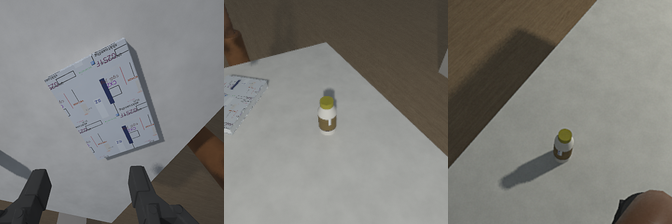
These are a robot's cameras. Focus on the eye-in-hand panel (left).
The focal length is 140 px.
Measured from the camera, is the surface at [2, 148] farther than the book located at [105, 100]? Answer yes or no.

Yes.

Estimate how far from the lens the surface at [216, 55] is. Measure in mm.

I'd say 243 mm.

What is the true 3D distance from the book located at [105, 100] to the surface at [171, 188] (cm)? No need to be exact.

I'd say 208 cm.

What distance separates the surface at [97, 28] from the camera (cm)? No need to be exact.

Estimated at 21 cm.

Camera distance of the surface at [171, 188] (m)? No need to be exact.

1.91 m or so.

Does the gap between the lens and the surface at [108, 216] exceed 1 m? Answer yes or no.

No.

